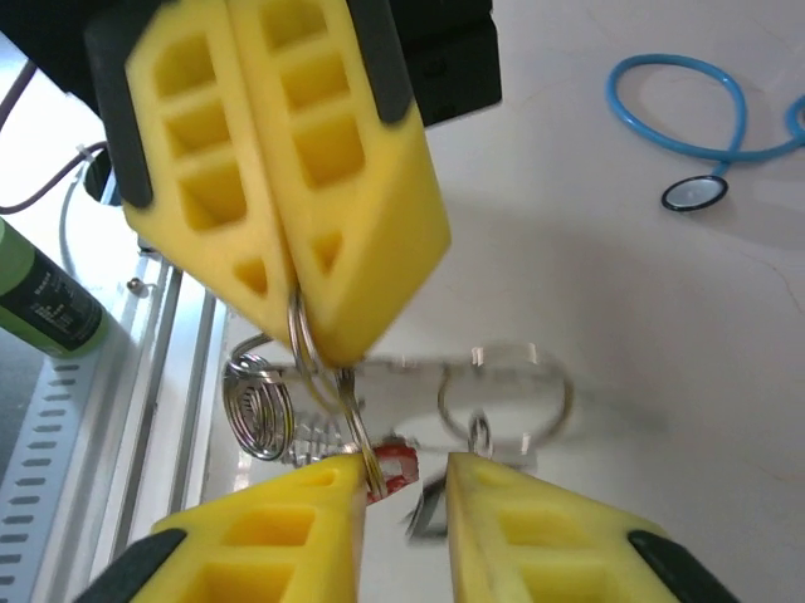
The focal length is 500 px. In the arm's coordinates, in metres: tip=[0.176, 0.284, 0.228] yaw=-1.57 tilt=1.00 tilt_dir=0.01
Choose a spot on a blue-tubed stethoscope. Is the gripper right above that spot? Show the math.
Blue-tubed stethoscope: pixel (694, 194)
Spot straight below the gripper: (409, 553)
Error right in the picture ~ 0.223 m
Error up in the picture ~ 0.249 m
Picture right, in the arm's axes = (cos(yaw), sin(yaw)) = (cos(-1.57), sin(-1.57)) = (0.001, -1.000)
Picture up, in the arm's axes = (-sin(yaw), cos(yaw)) = (1.000, 0.001)
Move = error right * picture right + error up * picture up = 0.223 * (0.001, -1.000) + 0.249 * (1.000, 0.001) = (0.249, -0.223) m
Target = tip + move = (0.176, 0.284) + (0.249, -0.223) = (0.425, 0.061) m
Length of the move = sqrt(0.249**2 + (-0.223)**2) = 0.334 m
Lined up (within 0.02 m)? 0.334 >= 0.02, so no
